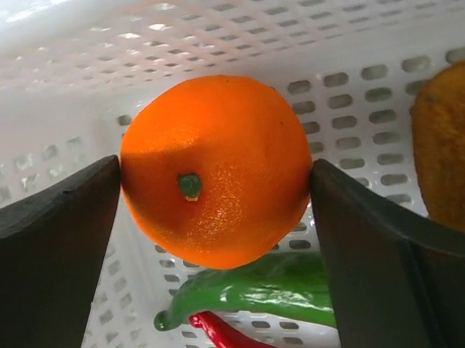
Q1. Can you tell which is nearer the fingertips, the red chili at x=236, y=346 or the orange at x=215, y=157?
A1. The orange is the closer one.

